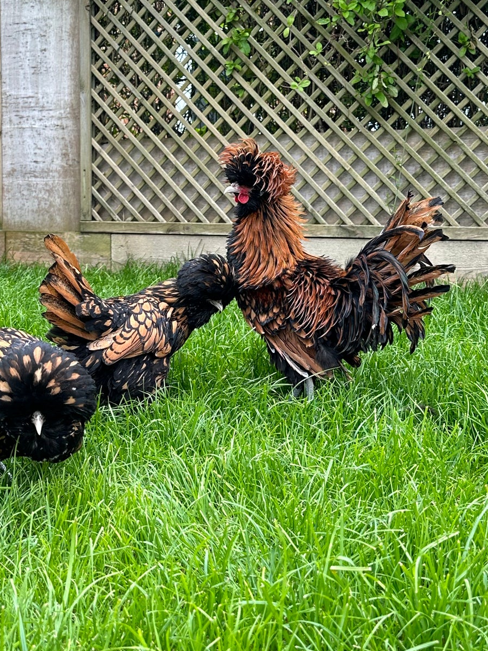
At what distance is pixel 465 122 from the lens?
4.48 metres

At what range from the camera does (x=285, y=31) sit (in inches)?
180

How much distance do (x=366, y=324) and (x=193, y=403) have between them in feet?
2.14

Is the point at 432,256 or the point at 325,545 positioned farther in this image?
the point at 432,256

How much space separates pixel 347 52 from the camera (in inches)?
180

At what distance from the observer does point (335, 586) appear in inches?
57.0

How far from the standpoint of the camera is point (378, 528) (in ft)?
5.43

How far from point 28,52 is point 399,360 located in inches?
146

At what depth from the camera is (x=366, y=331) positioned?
2590 mm

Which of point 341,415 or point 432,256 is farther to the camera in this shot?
point 432,256

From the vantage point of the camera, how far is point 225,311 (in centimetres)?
380

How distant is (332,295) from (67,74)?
132 inches

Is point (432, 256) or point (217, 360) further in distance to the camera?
point (432, 256)

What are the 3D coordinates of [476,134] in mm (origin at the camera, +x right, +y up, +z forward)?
(1435, 1181, 4525)

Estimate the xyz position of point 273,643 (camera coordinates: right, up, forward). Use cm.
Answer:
(5, -56, 137)

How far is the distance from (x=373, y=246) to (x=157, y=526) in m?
1.34

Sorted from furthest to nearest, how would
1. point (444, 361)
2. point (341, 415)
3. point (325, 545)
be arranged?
point (444, 361) → point (341, 415) → point (325, 545)

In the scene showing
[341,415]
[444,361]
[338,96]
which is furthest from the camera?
[338,96]

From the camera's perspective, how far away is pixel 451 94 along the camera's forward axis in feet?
15.2

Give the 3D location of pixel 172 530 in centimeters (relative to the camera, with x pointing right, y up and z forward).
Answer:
(-16, -44, 165)

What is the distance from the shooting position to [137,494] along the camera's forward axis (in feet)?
6.06

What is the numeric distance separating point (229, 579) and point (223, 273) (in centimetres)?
134

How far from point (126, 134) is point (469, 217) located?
2362mm
